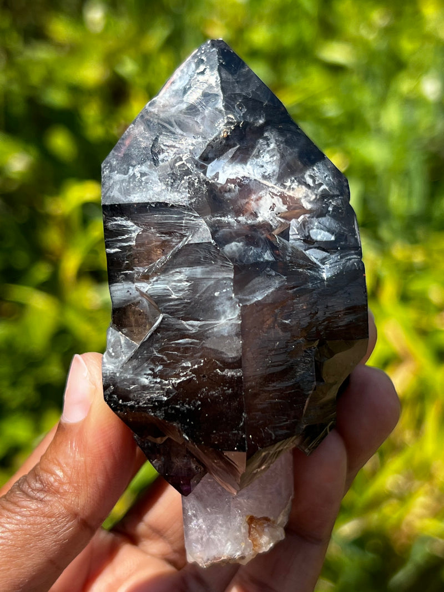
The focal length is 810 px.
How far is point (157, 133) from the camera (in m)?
0.17
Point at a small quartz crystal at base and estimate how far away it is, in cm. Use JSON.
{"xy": [237, 517], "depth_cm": 18.4}
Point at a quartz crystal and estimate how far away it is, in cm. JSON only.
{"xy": [227, 278], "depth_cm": 16.3}
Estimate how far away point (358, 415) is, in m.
0.21
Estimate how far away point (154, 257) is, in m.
0.17
